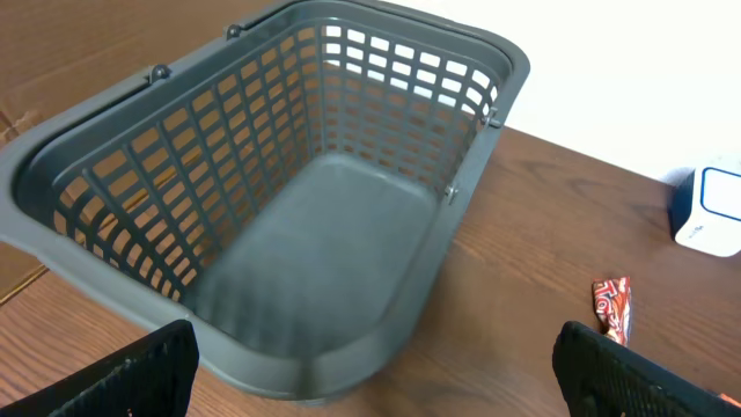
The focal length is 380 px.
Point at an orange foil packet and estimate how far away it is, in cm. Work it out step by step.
Position in the image: (610, 290)
Endpoints: (595, 311), (630, 311)
Span in the image = 630 - 595 = 35 px
Physical span ≈ 4.3 cm
Depth = focal length * physical span / span in the image = 380 * 4.3 / 35 = 46.7 cm
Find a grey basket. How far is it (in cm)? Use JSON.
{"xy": [240, 196], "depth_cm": 50.8}
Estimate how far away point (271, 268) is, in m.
0.502
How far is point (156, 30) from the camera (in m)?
0.511
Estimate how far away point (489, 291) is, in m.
0.522
